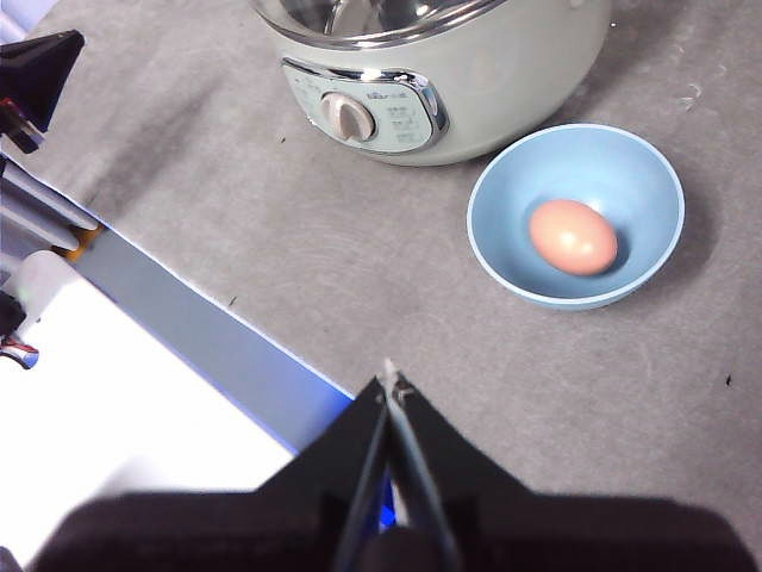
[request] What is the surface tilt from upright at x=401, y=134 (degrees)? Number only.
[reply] 4
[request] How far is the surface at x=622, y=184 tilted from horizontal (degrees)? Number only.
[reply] 62
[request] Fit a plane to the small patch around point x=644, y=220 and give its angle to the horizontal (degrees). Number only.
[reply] 60
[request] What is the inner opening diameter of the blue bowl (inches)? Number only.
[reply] 4.5
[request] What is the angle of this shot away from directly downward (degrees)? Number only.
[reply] 30
